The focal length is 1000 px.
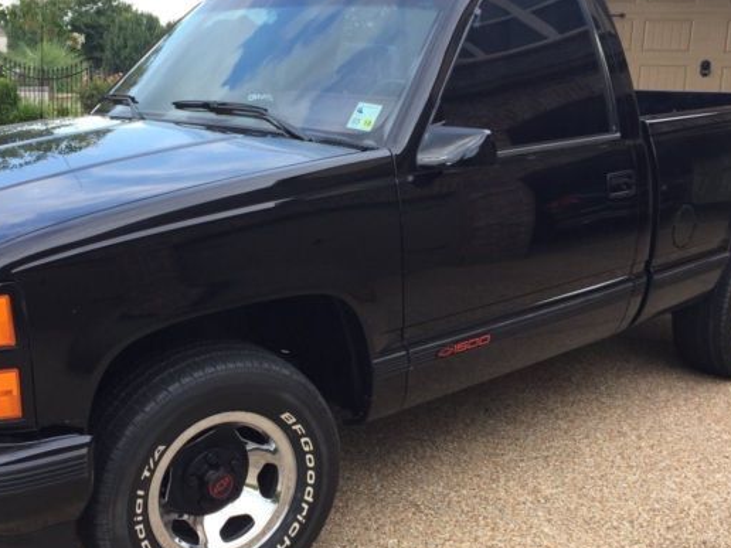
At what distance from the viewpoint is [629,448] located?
14.0 ft

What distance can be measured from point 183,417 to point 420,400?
1.00 meters

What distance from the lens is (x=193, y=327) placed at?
296 cm

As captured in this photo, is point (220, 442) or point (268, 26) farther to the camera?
point (268, 26)

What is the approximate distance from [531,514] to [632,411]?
1.27m

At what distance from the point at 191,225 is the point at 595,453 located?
2273mm

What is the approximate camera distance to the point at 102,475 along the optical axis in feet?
8.54

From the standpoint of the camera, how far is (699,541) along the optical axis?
349 cm

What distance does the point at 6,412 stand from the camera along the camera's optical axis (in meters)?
2.42

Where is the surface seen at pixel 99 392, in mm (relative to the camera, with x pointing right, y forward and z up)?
(-740, 2740, -332)

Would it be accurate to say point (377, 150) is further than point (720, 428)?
No

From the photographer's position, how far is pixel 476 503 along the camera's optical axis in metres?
3.72

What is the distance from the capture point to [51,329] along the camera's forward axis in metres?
2.42

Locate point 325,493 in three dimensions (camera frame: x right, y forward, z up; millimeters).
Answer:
(-127, 3120, -685)

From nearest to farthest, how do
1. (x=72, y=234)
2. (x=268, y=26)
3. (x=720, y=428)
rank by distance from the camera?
(x=72, y=234) < (x=268, y=26) < (x=720, y=428)

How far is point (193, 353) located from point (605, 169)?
1.92 metres

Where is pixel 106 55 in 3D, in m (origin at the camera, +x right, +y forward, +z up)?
(-12.51, 47.50, 10.57)

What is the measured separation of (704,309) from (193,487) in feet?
9.94

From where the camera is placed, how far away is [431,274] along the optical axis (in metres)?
3.29

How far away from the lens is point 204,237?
2.68 metres

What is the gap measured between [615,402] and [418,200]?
2070 mm

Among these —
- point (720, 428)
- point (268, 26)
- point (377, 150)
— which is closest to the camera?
point (377, 150)

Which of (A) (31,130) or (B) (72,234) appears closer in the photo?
(B) (72,234)
